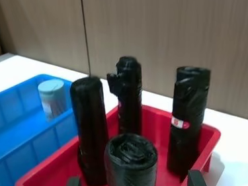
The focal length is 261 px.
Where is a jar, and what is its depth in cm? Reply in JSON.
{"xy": [53, 98], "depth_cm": 49.1}
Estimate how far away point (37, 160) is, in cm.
41.1
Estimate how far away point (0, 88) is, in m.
0.684
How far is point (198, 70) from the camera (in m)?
0.346
